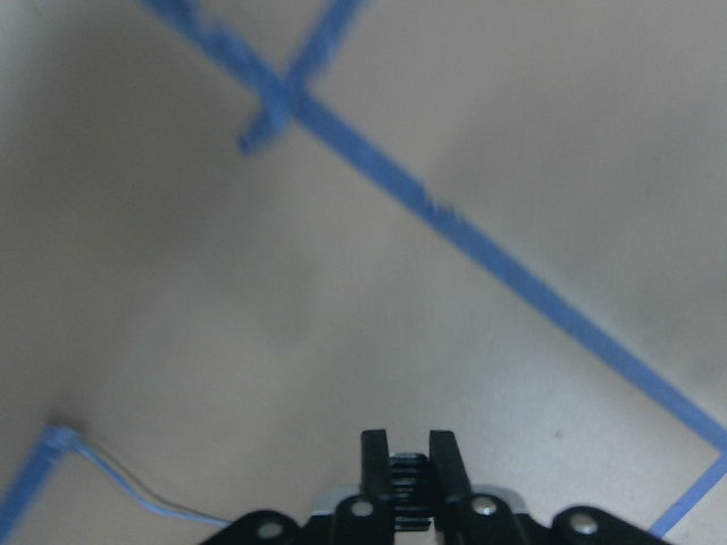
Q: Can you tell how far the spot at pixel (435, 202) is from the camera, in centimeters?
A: 20.3cm
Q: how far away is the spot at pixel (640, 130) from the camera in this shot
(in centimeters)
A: 20.4cm
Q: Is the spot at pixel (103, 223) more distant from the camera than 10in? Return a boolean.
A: false
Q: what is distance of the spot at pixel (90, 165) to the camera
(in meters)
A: 0.184m
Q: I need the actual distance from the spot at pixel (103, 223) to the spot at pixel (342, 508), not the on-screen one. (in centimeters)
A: 13.7cm
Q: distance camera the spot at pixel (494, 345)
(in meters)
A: 0.225m
